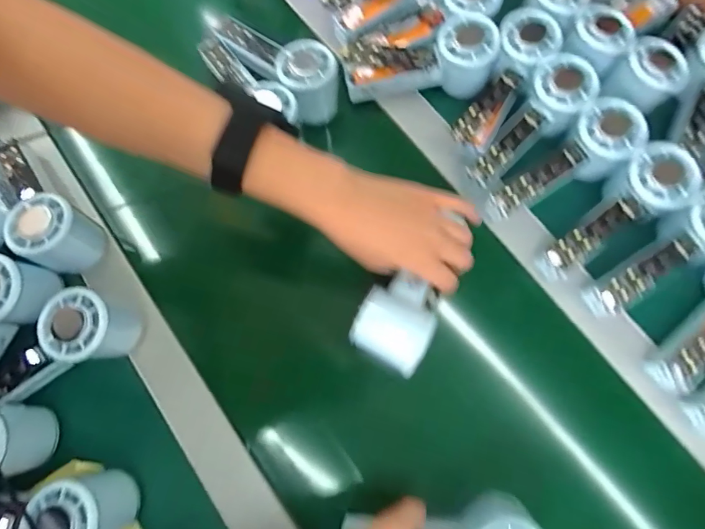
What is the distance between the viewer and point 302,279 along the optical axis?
0.555 m

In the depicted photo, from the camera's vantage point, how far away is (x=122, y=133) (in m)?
0.271

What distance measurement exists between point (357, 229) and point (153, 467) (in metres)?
0.279

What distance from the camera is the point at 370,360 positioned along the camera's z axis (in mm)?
738

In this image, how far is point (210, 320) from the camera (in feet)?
2.329

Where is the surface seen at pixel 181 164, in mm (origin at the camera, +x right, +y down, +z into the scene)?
(-116, -67, 286)

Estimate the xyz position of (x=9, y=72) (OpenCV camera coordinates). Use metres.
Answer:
(-0.189, -0.106, 0.234)

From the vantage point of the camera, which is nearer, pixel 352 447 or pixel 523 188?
pixel 523 188

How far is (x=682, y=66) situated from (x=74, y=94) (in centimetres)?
50.9

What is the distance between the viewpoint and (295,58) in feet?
1.362

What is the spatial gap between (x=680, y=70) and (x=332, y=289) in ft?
1.403

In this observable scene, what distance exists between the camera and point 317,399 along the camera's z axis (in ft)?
2.354

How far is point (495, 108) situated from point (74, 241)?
1.373 ft

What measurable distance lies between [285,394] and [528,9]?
2.051 ft

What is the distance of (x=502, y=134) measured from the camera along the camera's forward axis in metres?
0.406

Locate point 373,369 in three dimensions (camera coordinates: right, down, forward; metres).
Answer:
(0.036, 0.182, 0.733)

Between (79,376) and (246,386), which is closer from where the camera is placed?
(79,376)

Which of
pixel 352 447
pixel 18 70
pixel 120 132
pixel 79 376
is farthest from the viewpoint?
pixel 352 447

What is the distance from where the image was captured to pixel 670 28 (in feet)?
1.435

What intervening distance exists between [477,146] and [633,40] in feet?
0.600

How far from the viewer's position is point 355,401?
2.357 ft

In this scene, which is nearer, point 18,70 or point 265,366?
point 18,70

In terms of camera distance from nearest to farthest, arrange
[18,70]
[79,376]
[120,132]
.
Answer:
1. [18,70]
2. [120,132]
3. [79,376]
